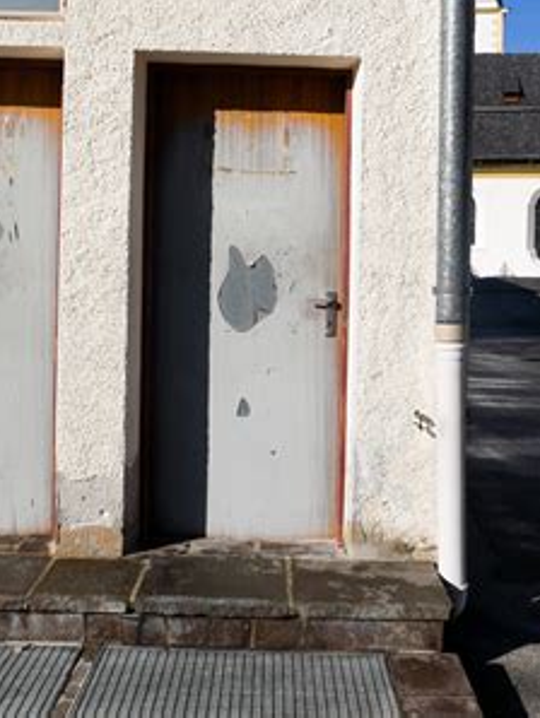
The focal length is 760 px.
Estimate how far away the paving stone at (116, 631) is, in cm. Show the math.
Edge pixels: (85, 629), (139, 629)
True size ≈ 21.5 cm
Size in pixels = 139 - 85 = 54 px
Distance from the camera = focal length * true size / size in pixels = 760 * 21.5 / 54 = 302.6 cm
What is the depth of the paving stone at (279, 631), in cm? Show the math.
Edge pixels: (251, 634), (300, 633)
True size ≈ 19.4 cm
Size in pixels = sqrt((300 - 251)^2 + (634 - 633)^2) = 49 px
Distance from the camera = focal length * true size / size in pixels = 760 * 19.4 / 49 = 300.9 cm
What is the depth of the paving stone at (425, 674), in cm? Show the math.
Edge pixels: (390, 674), (466, 674)
True size ≈ 28.4 cm
Size in pixels = 466 - 390 = 76 px
Distance from the camera = focal length * true size / size in pixels = 760 * 28.4 / 76 = 284.0 cm
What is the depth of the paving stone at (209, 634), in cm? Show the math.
Edge pixels: (168, 630), (249, 633)
True size ≈ 32.4 cm
Size in pixels = sqrt((249 - 168)^2 + (633 - 630)^2) = 81 px
Distance from the camera = focal length * true size / size in pixels = 760 * 32.4 / 81 = 304.0 cm
